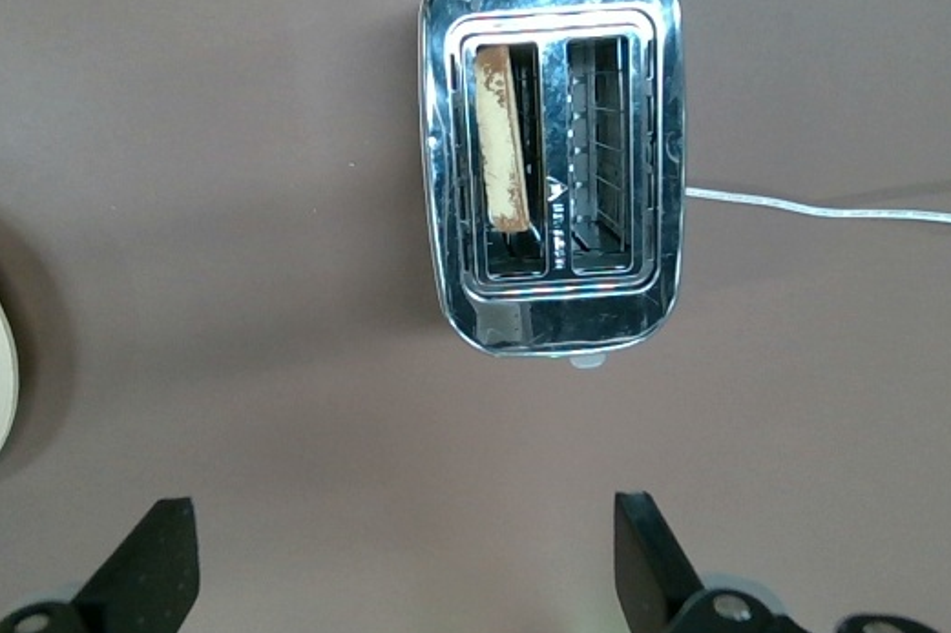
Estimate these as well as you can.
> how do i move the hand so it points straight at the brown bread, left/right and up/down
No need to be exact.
right by 1 inch / up by 4 inches
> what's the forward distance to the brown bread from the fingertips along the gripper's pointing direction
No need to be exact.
10 inches
